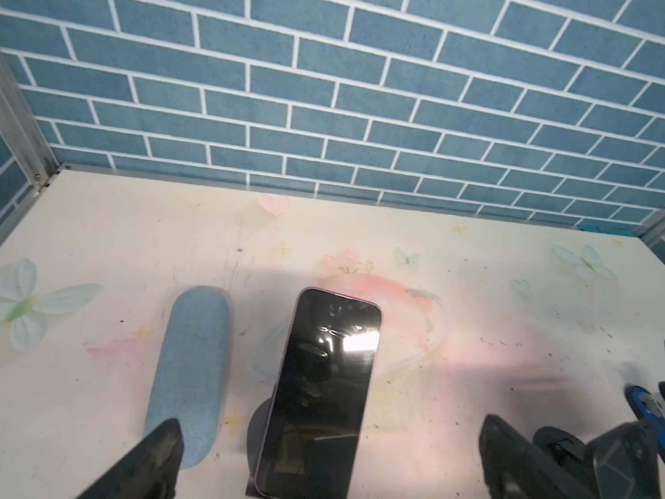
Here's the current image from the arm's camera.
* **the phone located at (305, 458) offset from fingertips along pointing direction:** 8 cm
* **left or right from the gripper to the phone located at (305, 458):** left
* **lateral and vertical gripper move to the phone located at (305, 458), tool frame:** 1 cm to the left and 14 cm down
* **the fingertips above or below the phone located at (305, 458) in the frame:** above
